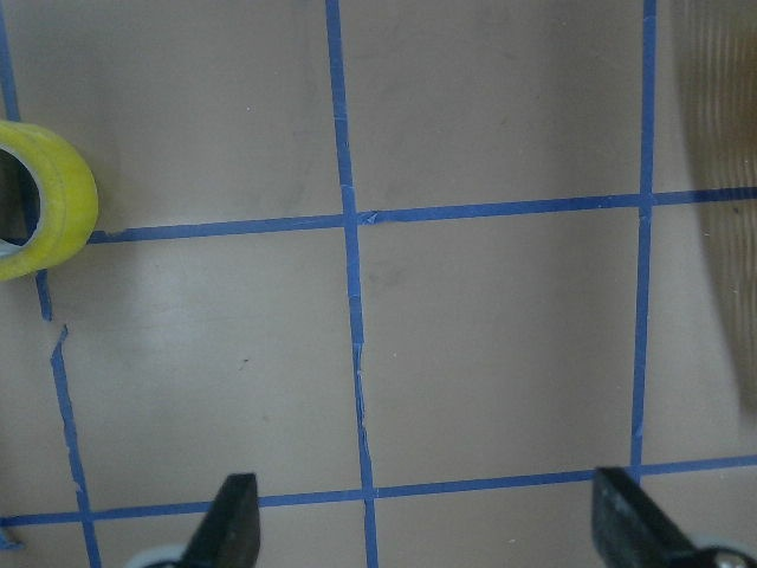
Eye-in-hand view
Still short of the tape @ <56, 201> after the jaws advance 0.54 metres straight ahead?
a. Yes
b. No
b. No
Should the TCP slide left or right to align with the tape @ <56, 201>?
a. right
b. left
b. left
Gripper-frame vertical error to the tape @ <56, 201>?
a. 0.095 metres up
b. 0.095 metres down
a. 0.095 metres up
